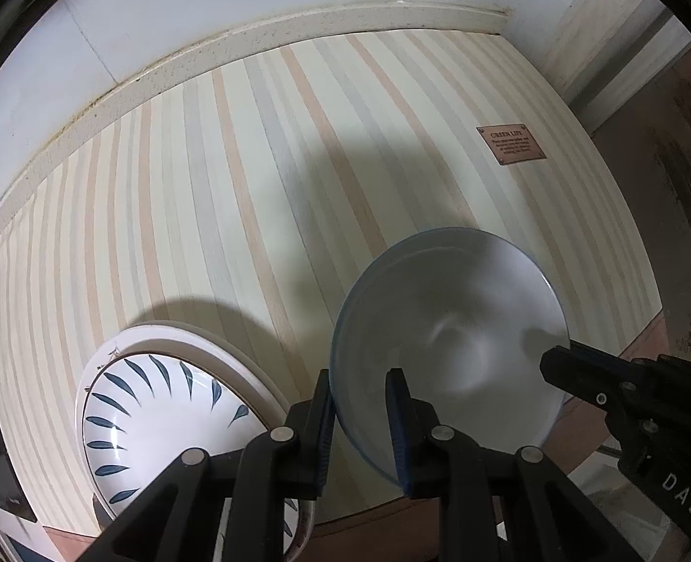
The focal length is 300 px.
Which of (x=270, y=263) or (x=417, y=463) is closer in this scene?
(x=417, y=463)

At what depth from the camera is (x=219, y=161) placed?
0.247 m

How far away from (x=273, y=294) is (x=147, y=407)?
0.136m

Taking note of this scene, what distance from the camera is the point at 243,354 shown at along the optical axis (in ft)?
0.659

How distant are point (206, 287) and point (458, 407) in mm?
201

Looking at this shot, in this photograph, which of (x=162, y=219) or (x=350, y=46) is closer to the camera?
(x=162, y=219)

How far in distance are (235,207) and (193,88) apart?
0.684 feet

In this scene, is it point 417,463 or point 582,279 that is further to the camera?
point 582,279

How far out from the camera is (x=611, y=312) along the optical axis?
21.7cm

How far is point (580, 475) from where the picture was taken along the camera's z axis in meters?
0.169

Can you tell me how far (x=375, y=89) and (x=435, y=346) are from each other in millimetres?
271

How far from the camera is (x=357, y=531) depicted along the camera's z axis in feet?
0.573

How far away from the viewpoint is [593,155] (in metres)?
0.260

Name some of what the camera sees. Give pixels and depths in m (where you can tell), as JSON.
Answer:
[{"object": "striped table mat", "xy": [260, 189], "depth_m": 0.240}, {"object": "pale blue-rimmed bowl", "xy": [448, 338], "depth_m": 0.146}, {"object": "leaf-patterned plate", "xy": [163, 406], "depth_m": 0.171}, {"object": "wider cream plate", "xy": [222, 338]}]

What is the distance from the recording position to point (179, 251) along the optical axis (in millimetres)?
227

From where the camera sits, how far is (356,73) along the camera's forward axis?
27.7 cm

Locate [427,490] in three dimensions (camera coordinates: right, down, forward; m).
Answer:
(0.020, 0.053, 0.059)

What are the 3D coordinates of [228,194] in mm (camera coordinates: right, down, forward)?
(-104, -76, 238)
